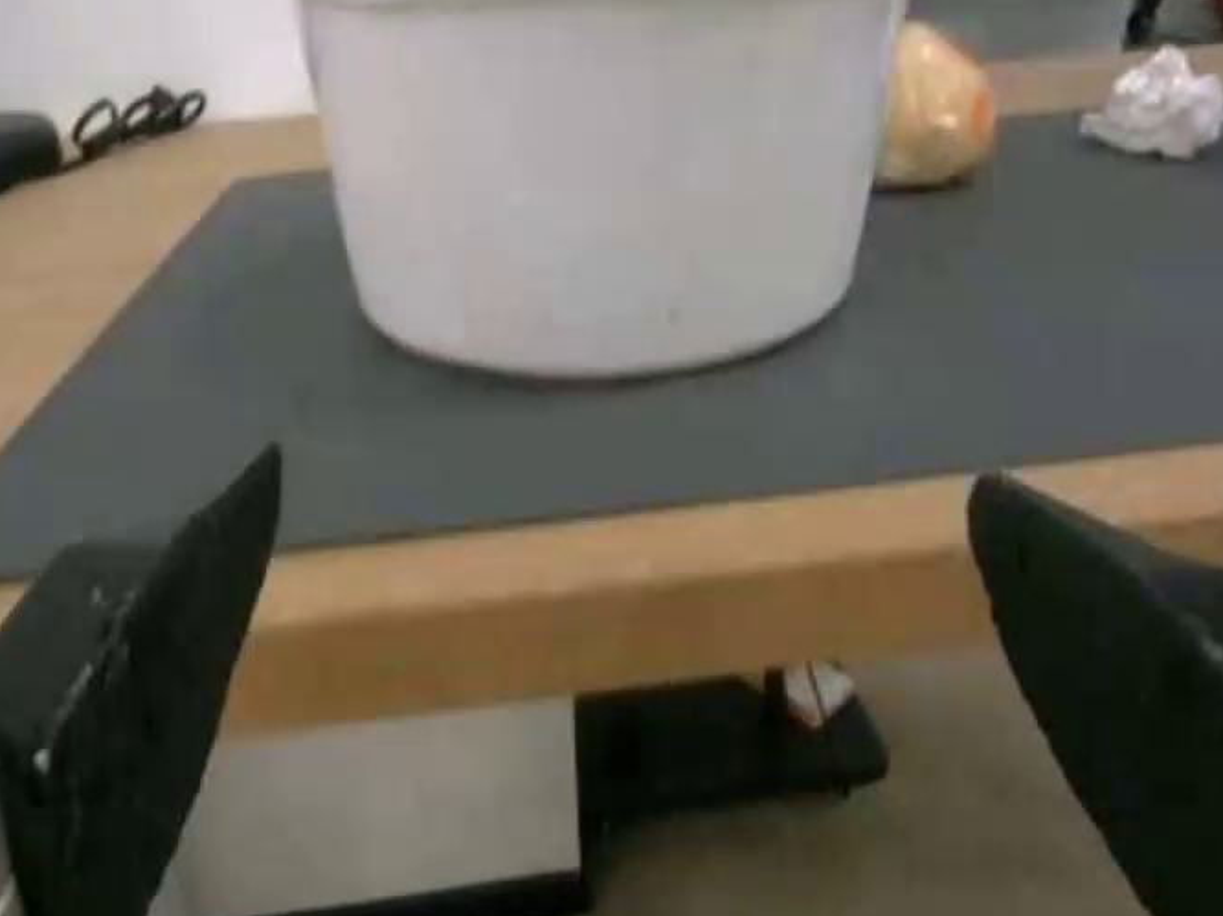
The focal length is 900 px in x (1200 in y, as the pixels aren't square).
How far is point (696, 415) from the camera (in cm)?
26.7
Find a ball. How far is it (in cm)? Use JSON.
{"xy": [935, 112], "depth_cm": 42.2}
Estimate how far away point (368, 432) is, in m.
0.270
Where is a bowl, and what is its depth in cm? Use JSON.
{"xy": [601, 144], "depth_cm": 23.9}
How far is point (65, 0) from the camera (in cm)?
74.2
